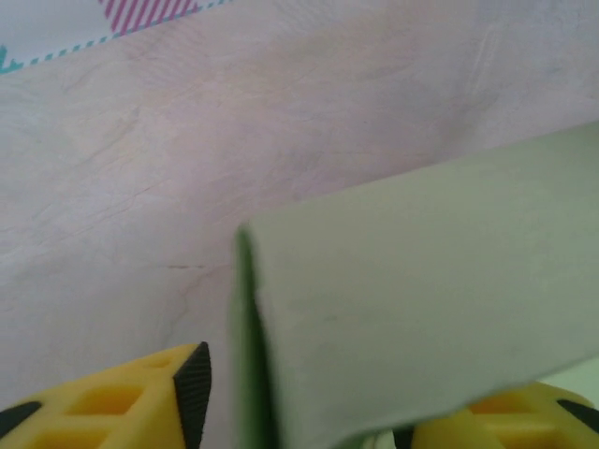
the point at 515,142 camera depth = 0.208 m
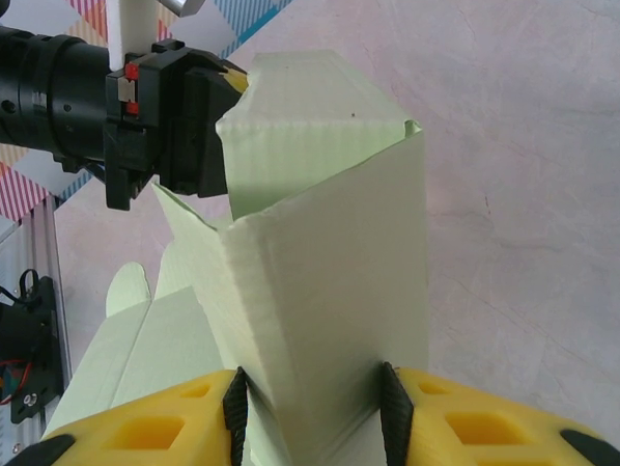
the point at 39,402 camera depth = 0.451 m
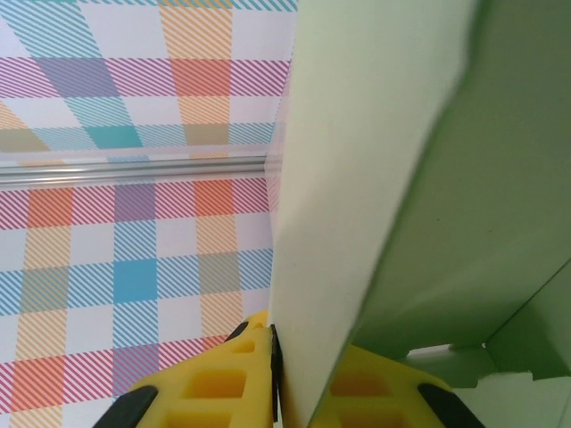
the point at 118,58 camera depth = 0.482 m
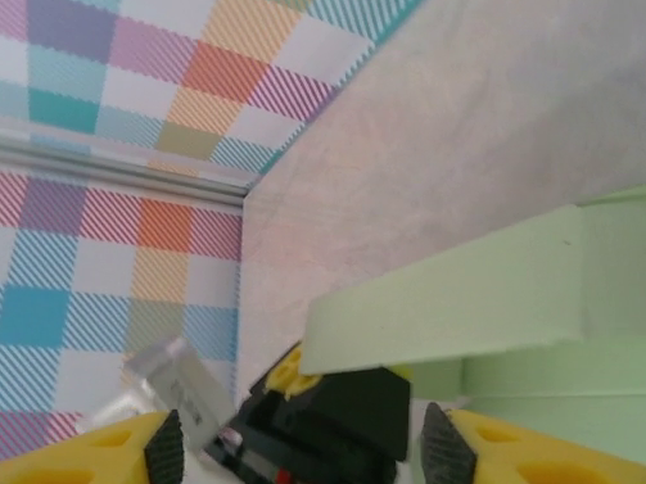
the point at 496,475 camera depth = 0.066 m
